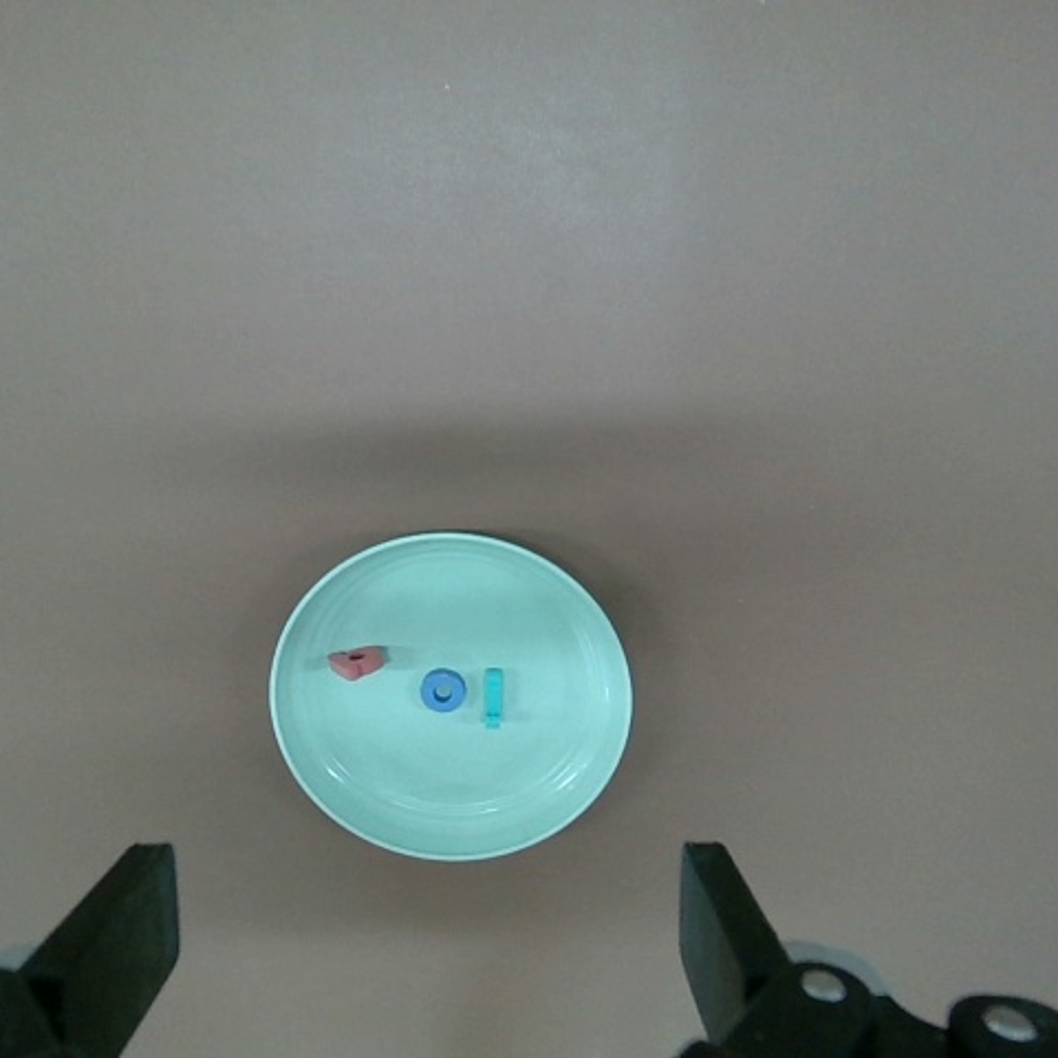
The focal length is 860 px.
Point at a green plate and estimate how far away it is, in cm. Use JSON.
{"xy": [430, 783], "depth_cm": 49.9}
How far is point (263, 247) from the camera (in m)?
0.43
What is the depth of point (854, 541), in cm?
46.3
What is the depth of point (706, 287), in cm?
43.0
